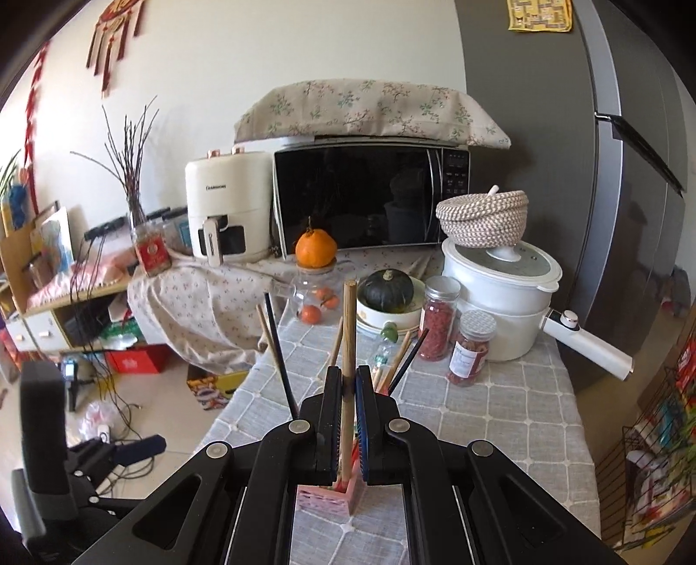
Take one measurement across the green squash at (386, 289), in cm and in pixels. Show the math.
Real size ≈ 8.3 cm
Edges: (386, 269), (386, 312)
Apparent size = 312 − 269 = 43 px
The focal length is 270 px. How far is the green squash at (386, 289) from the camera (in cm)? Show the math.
Depth = focal length × real size / apparent size = 270 × 8.3 / 43 = 52.1 cm
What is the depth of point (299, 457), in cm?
7.1
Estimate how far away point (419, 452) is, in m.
0.067
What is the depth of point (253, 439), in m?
0.337
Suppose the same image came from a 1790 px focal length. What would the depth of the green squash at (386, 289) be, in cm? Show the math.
Depth = focal length × real size / apparent size = 1790 × 8.3 / 43 = 345.5 cm
